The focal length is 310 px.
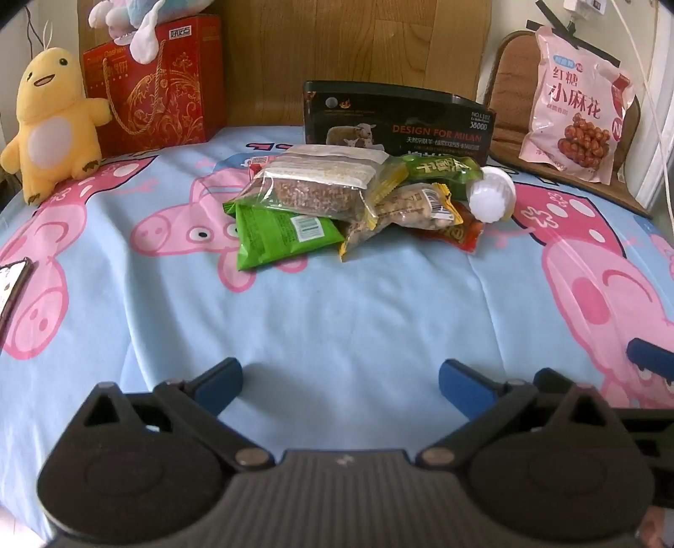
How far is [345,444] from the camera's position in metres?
0.122

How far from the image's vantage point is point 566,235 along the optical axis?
0.245 m

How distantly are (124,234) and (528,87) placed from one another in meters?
0.574

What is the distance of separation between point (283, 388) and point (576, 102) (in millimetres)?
507

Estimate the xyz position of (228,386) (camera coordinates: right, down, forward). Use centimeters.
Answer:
(-4.8, 4.0, 12.0)

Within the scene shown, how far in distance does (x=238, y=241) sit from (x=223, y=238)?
0.043ft

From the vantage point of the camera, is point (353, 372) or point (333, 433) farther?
point (353, 372)

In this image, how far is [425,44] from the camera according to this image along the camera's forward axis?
1.150 feet

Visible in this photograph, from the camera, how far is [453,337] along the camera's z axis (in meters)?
0.162

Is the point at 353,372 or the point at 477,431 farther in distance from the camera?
the point at 353,372

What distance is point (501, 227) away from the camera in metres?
0.240

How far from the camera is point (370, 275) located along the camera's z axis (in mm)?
190

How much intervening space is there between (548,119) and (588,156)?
91mm

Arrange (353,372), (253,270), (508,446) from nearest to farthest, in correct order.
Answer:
1. (508,446)
2. (353,372)
3. (253,270)

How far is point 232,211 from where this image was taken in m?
0.223

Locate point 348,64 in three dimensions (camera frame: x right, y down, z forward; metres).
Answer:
(0.006, -0.342, 0.387)

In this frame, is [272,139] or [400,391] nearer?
[400,391]

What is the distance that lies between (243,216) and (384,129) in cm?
15.8

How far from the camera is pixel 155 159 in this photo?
0.319 meters

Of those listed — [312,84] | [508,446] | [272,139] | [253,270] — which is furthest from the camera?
[272,139]

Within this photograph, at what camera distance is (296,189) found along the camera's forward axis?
0.189 meters

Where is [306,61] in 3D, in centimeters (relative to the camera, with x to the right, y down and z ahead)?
(-5.7, -34.6, 38.3)

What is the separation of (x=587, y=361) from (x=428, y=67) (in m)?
0.453
